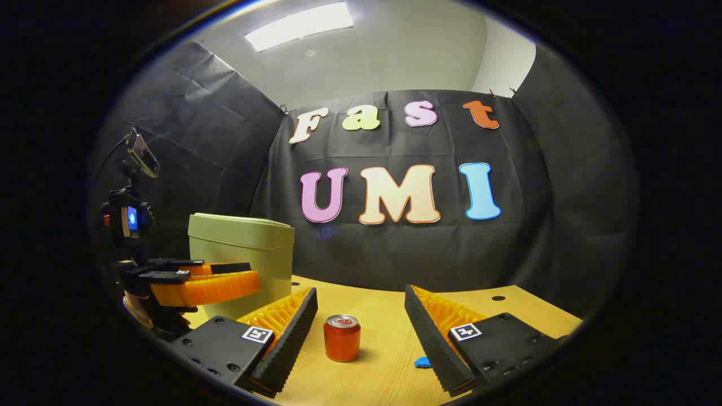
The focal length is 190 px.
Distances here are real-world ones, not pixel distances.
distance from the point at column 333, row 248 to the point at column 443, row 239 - 52.2 centimetres
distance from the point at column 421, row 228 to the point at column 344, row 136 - 74.6 centimetres
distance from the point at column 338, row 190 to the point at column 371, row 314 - 68.1 centimetres
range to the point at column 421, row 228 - 74.8 centimetres
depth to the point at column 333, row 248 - 87.1 centimetres
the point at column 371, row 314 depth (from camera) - 49.3 centimetres
